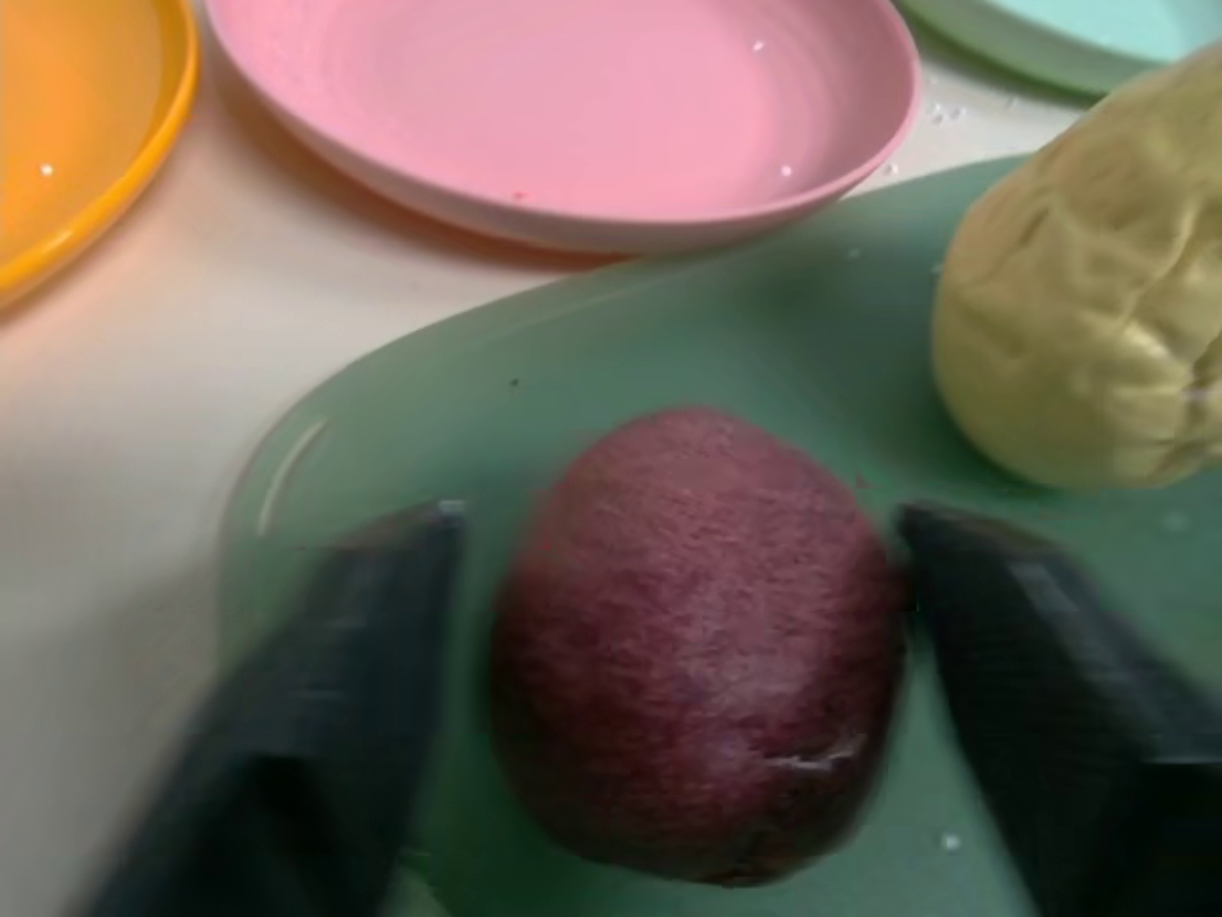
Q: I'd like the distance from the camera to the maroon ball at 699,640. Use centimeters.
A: Approx. 7.9 centimeters.
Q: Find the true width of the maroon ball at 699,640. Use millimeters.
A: Approx. 48 millimeters.
